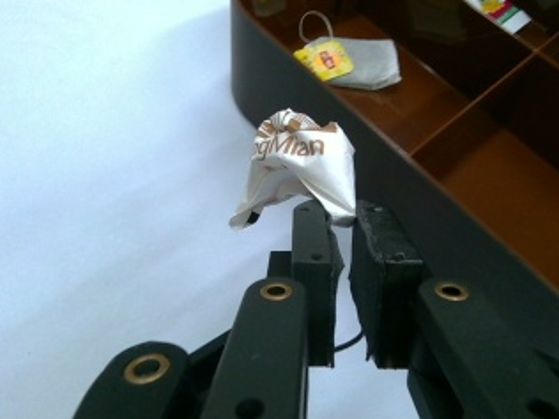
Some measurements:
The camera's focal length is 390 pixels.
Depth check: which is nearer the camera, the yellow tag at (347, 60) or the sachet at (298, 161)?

The sachet is nearer the lens.

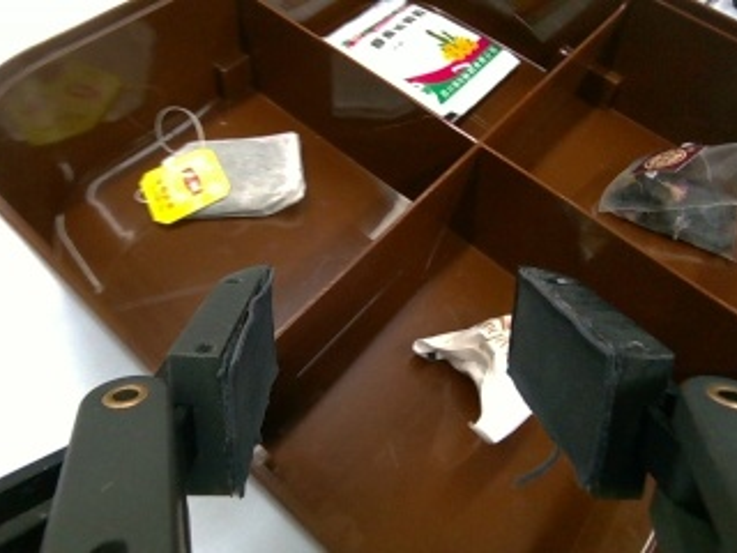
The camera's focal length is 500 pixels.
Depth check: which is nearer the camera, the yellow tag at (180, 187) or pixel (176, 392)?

Pixel (176, 392) is nearer the lens.

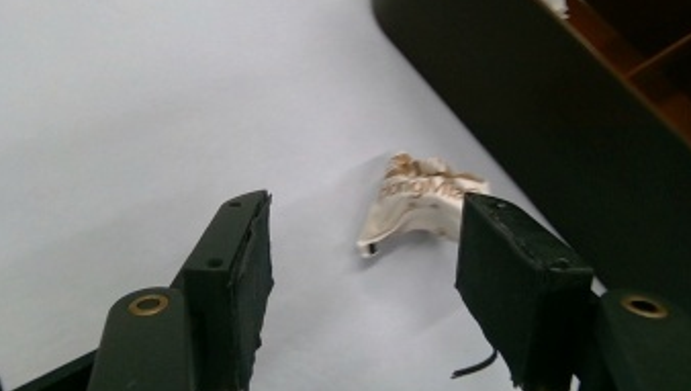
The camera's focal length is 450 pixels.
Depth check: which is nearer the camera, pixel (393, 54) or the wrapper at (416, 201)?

The wrapper at (416, 201) is nearer the lens.

